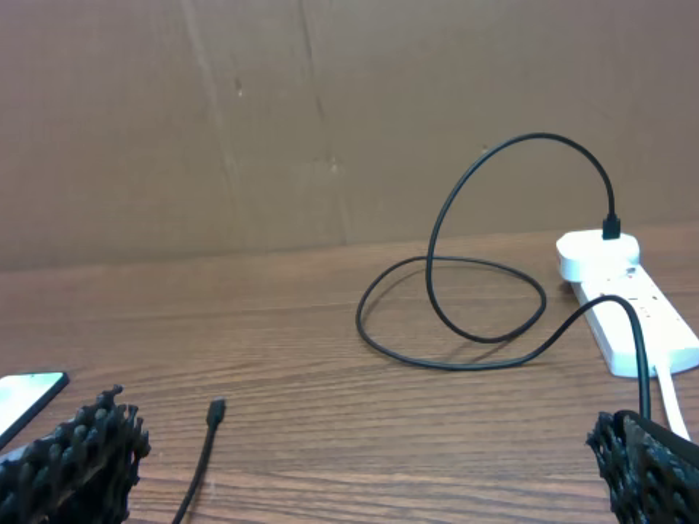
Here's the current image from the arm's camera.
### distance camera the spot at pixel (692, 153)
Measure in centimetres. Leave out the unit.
52.5

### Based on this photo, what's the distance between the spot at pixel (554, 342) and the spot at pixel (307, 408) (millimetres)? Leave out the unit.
211

